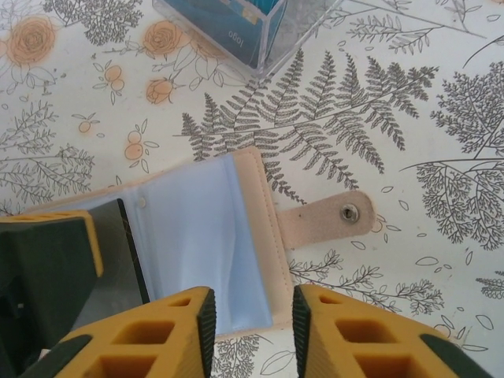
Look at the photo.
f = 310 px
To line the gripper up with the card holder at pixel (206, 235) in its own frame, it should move 2.7 cm left and 3.3 cm down.
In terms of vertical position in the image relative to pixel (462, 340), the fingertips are further up.
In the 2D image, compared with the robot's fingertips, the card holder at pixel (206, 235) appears higher.
